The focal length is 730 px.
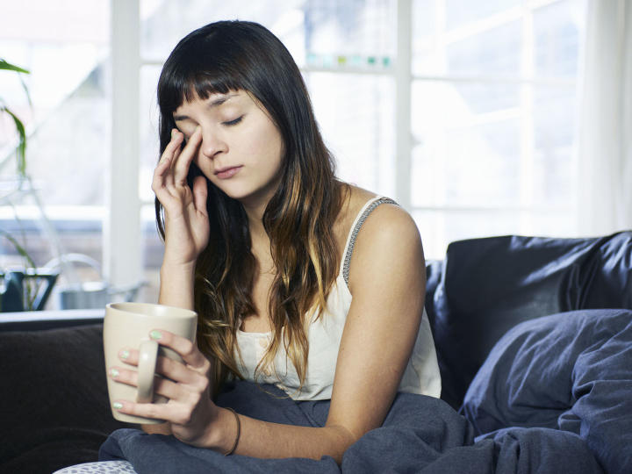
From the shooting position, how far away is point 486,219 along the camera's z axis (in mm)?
3846

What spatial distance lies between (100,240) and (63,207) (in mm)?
685

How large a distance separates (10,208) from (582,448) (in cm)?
363

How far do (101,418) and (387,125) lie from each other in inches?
99.0

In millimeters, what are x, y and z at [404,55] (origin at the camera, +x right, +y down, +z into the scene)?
(435, -897, 3625)

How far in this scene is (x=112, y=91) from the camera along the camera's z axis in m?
3.22

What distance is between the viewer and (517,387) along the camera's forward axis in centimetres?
140

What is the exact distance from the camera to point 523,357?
4.71ft

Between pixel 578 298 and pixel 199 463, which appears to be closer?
pixel 199 463

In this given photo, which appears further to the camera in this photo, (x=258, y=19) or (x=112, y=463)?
(x=258, y=19)

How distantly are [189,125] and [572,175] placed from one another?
3.17m

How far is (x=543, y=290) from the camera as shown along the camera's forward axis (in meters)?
1.68

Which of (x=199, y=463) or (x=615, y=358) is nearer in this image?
(x=199, y=463)

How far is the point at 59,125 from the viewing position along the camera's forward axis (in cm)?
490

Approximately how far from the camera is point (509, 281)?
1729mm

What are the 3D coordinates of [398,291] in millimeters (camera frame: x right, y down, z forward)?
(125, 83, 1108)

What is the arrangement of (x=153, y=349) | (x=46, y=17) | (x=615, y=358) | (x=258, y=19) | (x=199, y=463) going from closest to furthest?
(x=153, y=349) → (x=199, y=463) → (x=615, y=358) → (x=258, y=19) → (x=46, y=17)

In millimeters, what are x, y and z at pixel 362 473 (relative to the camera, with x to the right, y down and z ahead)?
(58, 299, 922)

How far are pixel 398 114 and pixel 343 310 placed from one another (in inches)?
101

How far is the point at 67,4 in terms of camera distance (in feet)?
15.8

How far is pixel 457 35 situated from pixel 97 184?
2902 millimetres

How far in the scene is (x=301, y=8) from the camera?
3534mm

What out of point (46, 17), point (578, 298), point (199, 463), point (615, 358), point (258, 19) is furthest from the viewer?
point (46, 17)
